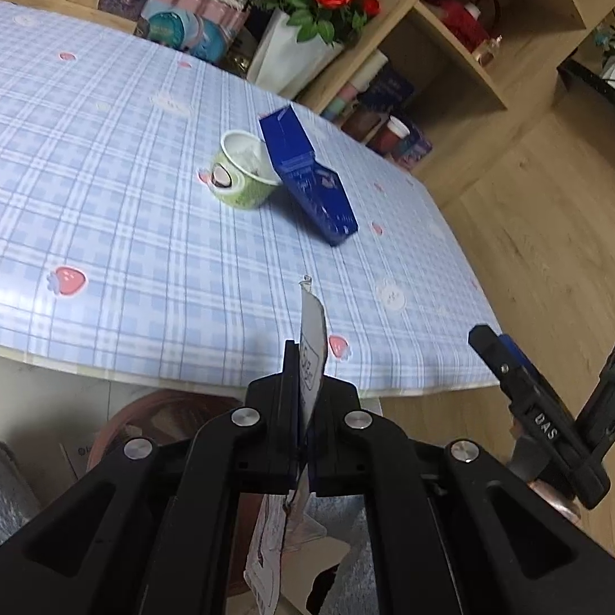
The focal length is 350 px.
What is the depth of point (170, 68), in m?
0.491
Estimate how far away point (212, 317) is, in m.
0.274
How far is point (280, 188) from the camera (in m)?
0.456
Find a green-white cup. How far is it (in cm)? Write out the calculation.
Position in the image: (244, 177)
Endpoints: (213, 160), (280, 183)
Size in pixels = sqrt((280 - 213)^2 + (183 - 160)^2) = 71 px
Actual size ≈ 7.4 cm
Distance = focal length * actual size / size in pixels = 350 * 7.4 / 71 = 36.5 cm
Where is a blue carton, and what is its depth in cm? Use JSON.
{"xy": [300, 172], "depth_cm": 33.4}
